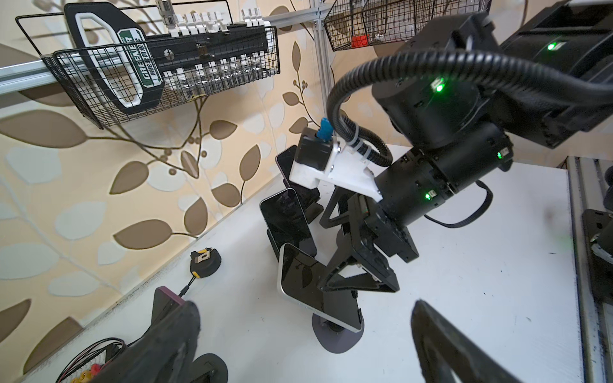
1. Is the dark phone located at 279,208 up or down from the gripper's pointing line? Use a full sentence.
To aim directly at the dark phone located at 279,208, the end effector must shift, in its own frame, down.
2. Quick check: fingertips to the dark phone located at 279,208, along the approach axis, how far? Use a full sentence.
The along-axis distance from the fingertips to the dark phone located at 279,208 works out to 0.278 m.
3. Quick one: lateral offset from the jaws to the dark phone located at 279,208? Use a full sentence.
The lateral offset of the dark phone located at 279,208 from the gripper fingertips is 0.044 m left.
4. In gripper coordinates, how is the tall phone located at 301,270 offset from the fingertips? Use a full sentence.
The TCP reaches the tall phone located at 301,270 after a tool-frame translation of 0.004 m left, 0.124 m down and 0.144 m forward.
